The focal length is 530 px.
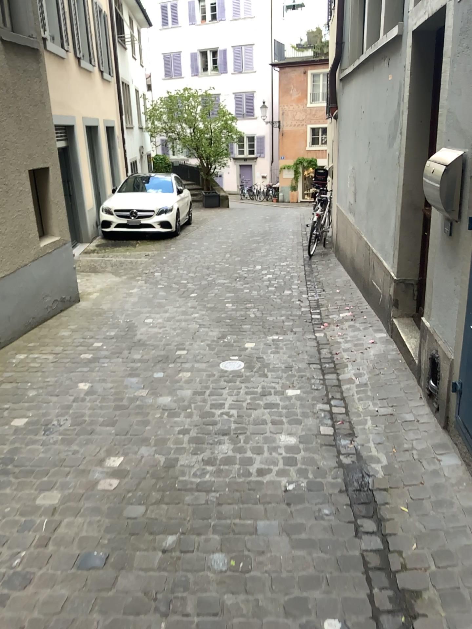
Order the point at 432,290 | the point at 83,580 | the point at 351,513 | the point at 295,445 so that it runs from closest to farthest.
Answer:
the point at 83,580, the point at 351,513, the point at 295,445, the point at 432,290

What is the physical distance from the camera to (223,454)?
2826 mm

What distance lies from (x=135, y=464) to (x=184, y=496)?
40 cm

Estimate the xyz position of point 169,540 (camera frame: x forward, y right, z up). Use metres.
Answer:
(2.19, -0.27, -0.97)

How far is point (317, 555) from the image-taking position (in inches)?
82.2

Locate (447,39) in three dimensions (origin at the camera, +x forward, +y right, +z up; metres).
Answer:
(2.68, 1.08, 1.37)

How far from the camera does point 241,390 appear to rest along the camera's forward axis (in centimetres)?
358

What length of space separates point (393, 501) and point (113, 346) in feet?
9.10

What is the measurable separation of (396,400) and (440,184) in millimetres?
1360

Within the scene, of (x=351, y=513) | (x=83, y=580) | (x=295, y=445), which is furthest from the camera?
(x=295, y=445)

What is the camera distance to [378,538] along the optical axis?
2.16 meters

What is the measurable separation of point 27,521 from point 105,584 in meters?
0.57

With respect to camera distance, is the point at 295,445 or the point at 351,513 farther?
the point at 295,445

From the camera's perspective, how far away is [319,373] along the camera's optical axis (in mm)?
3830

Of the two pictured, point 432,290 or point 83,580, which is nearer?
point 83,580

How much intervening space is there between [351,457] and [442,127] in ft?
5.92

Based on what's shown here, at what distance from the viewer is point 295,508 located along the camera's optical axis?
2.37 meters

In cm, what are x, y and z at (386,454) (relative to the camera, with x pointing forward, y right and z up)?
(273, 78, -76)

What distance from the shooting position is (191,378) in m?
3.79

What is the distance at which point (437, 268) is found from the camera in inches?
120

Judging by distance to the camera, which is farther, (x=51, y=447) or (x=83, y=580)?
(x=51, y=447)

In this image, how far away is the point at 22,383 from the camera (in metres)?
3.75

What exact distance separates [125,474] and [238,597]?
98cm
